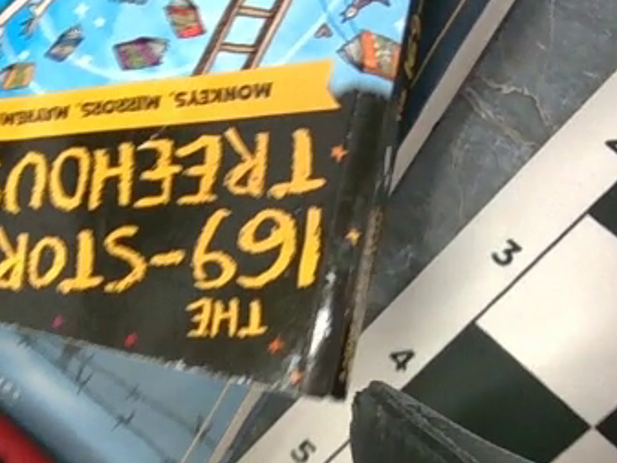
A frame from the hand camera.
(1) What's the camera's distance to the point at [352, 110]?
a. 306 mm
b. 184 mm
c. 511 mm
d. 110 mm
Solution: b
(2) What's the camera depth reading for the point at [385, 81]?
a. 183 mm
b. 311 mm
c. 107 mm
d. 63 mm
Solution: a
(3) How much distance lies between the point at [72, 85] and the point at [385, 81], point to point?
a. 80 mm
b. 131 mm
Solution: a
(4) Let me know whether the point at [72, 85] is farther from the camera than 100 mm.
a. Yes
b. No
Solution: a
